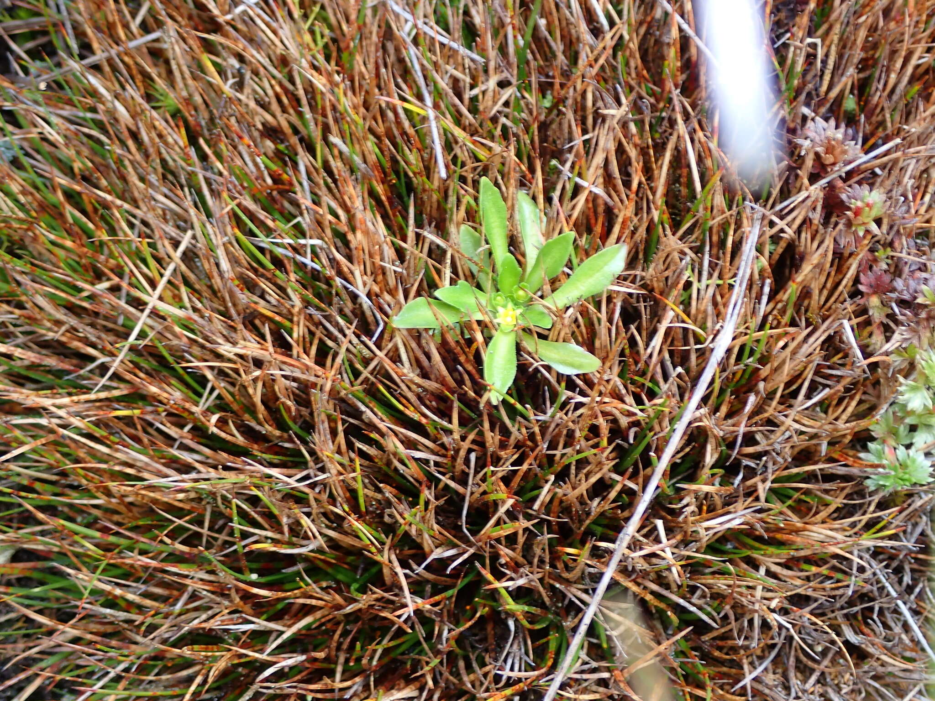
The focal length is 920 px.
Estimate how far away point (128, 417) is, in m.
0.209
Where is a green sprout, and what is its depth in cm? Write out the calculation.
Location: (516, 290)
Edges: (398, 327), (622, 245)
Size in pixels = √((622 - 398)² + (327 - 245)²) = 239 px
Real size ≈ 4.9 cm
Distance from the camera = focal length × real size / size in pixels = 920 × 4.9 / 239 = 18.9 cm
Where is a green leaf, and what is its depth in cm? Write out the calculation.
Location: (494, 220)
Edges: (487, 179), (499, 268)
Size in pixels = √((499 - 487)² + (268 - 179)²) = 90 px
Real size ≈ 1.9 cm
Distance from the camera = focal length × real size / size in pixels = 920 × 1.9 / 90 = 19.4 cm
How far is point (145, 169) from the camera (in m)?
0.210
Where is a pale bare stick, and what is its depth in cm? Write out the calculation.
Location: (148, 309)
Edges: (97, 390), (192, 229)
Size in pixels = √((192 - 97)² + (390 - 229)²) = 187 px
Real size ≈ 4.1 cm
Distance from the camera = focal length × real size / size in pixels = 920 × 4.1 / 187 = 20.2 cm
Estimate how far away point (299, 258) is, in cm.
19.8
